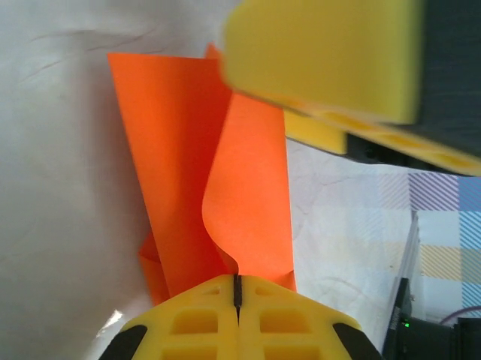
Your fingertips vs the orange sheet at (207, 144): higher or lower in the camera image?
lower
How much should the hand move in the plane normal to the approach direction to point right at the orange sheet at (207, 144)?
left: 0.4 inches / up: 1.6 inches
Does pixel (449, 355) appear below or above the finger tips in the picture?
below
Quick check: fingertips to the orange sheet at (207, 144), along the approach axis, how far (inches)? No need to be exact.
roughly 1 inch
